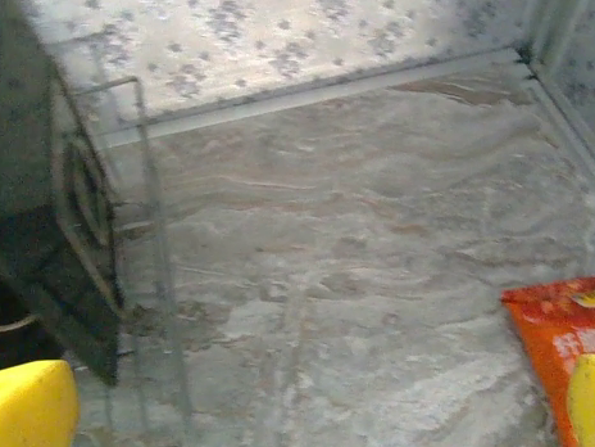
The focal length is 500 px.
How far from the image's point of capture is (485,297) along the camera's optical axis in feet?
1.410

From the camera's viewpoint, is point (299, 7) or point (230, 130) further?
point (230, 130)

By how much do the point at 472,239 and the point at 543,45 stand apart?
0.301 m

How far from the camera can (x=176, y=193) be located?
514mm

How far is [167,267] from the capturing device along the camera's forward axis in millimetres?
471

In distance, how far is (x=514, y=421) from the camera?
0.378 metres

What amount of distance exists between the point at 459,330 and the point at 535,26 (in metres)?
0.397

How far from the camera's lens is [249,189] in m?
0.510

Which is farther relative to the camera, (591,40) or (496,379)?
(591,40)

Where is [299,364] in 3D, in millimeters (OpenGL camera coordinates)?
(2, -114, -415)

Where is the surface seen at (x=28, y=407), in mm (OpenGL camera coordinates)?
(-43, -30, -84)

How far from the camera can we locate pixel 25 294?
246 mm

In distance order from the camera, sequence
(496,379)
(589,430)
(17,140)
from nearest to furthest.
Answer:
(589,430)
(17,140)
(496,379)

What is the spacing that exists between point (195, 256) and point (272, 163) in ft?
0.412

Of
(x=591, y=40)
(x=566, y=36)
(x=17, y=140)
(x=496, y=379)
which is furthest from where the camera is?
(x=566, y=36)

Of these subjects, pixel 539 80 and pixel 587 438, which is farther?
pixel 539 80

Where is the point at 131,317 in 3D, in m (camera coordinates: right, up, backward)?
(-0.145, -0.082, -0.448)

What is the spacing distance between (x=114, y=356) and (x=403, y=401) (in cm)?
22.0

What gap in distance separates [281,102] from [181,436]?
0.358m

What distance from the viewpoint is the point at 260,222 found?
0.489 metres

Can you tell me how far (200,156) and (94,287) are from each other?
0.789 feet

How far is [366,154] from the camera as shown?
521mm

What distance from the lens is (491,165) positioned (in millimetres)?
502
